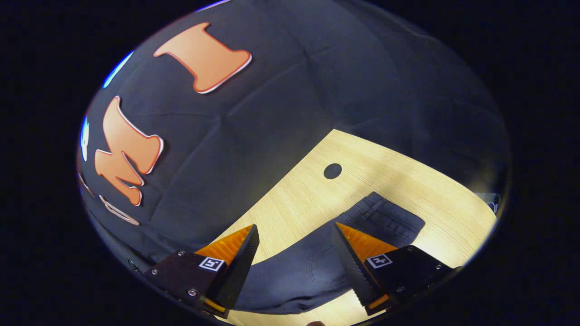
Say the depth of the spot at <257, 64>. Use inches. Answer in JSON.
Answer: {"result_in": 10.3}
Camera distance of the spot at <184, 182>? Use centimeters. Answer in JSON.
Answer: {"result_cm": 34.1}
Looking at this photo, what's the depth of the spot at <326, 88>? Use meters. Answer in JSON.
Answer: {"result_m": 0.412}
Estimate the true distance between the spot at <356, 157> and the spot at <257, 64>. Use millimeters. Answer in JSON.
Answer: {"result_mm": 382}
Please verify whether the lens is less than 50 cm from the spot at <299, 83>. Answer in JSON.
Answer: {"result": true}
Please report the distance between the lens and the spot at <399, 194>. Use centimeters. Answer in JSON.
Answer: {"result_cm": 23.3}
